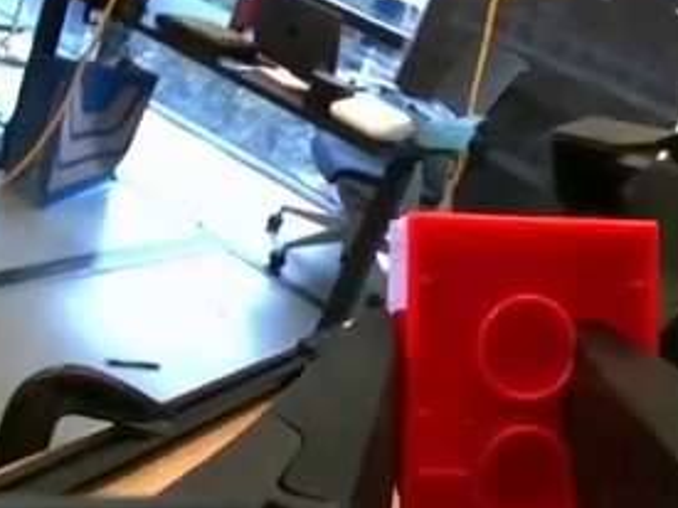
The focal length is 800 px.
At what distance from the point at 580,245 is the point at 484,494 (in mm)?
32

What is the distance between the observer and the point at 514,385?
0.096 meters

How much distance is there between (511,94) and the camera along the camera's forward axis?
111.35 inches

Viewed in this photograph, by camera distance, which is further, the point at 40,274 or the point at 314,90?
the point at 40,274

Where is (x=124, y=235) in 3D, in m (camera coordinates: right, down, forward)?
(-0.729, -0.066, 2.778)

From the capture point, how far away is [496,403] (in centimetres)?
9.6

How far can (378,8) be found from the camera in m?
3.265

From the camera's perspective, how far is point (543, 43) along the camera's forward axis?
2.941 meters

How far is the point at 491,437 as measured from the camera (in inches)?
3.76

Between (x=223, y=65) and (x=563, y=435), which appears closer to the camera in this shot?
(x=563, y=435)

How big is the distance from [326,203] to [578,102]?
1153 mm

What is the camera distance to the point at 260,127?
3.520m

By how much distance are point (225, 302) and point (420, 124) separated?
1.007m

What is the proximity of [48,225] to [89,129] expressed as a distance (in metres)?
0.417

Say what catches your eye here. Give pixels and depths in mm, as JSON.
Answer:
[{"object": "red brick", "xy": [523, 413], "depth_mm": 96}]

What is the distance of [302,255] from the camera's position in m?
3.094

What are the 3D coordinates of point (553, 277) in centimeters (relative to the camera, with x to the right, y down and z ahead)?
(2.7, 0.3, 9.7)

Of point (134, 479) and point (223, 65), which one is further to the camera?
point (223, 65)
